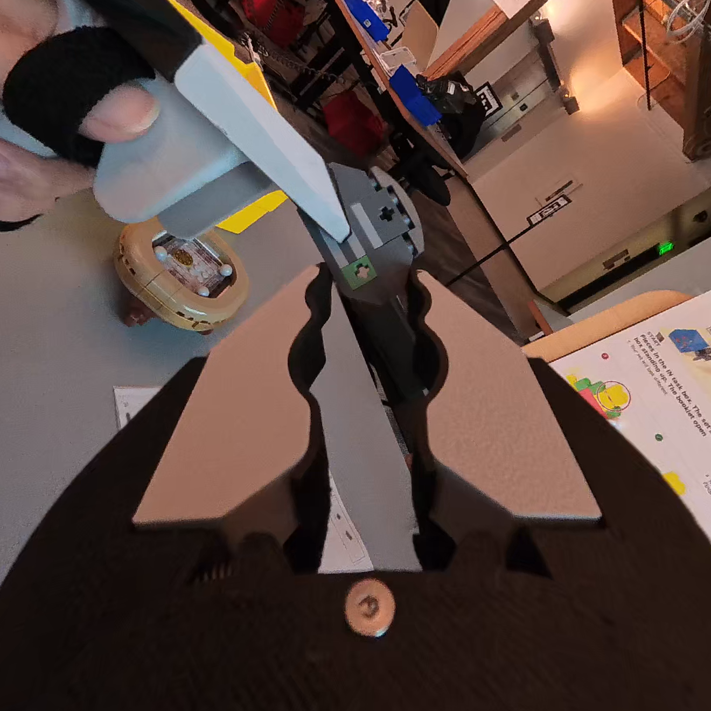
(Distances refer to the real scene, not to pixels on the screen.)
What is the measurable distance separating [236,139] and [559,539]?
0.12 meters

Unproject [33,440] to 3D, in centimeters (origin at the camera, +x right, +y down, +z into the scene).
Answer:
(-17.4, 4.4, 25.3)

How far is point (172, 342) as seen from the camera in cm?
35.0

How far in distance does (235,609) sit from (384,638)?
0.057 feet

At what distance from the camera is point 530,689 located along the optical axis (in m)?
0.05

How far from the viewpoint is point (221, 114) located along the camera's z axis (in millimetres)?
115

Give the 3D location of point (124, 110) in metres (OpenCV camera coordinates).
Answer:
(-0.065, -0.070, 0.119)

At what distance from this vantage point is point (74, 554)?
6.5 cm

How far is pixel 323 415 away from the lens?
0.44m

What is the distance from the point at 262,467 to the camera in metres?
0.07

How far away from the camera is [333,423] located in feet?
1.46

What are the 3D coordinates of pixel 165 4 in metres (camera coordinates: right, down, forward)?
(-0.050, -0.092, 0.106)

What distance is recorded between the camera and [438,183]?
303.1cm

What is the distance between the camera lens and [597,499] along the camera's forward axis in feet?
0.22
